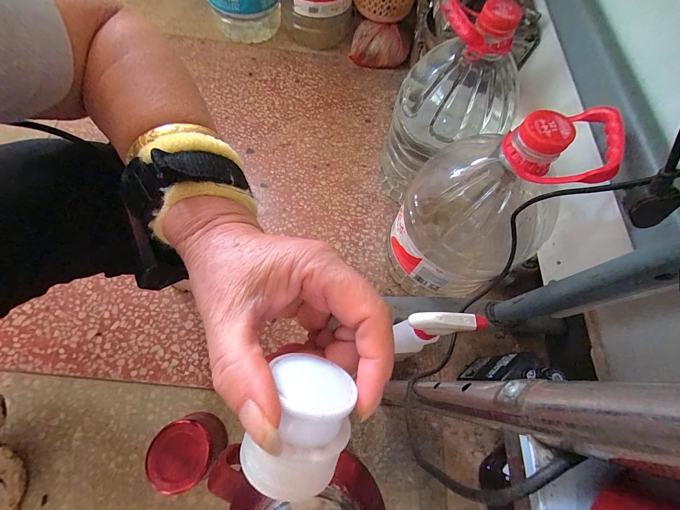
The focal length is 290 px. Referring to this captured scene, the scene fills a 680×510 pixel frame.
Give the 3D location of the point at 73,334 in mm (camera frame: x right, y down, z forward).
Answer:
(-528, 156, 576)

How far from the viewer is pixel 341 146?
2.697 feet

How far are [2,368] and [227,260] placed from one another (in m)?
0.74

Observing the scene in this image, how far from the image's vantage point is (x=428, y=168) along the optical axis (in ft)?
1.68

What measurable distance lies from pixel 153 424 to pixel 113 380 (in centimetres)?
11.7

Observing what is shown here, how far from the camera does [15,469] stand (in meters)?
0.47

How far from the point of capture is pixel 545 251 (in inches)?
20.00

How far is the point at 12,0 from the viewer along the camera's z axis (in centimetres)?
14.1

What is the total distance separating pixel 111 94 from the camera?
0.17 metres

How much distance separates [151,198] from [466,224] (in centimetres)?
38.8

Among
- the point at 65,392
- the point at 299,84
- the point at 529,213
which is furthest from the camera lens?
the point at 299,84

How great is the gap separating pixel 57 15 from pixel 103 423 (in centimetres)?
63.1

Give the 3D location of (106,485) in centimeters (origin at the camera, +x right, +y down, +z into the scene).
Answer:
(-39.4, 38.8, 49.2)

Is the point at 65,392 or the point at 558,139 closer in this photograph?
the point at 558,139

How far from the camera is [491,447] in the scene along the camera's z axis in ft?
1.84

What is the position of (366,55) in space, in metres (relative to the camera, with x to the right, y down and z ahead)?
(0.085, -0.644, 0.935)

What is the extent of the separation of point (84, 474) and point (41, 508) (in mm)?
66

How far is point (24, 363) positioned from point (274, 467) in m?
0.73

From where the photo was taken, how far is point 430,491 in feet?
1.71

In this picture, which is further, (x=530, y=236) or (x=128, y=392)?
(x=128, y=392)

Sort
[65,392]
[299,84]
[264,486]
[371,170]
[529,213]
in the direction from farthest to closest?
1. [299,84]
2. [371,170]
3. [65,392]
4. [529,213]
5. [264,486]

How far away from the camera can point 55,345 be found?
565mm

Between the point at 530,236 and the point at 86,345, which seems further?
the point at 86,345
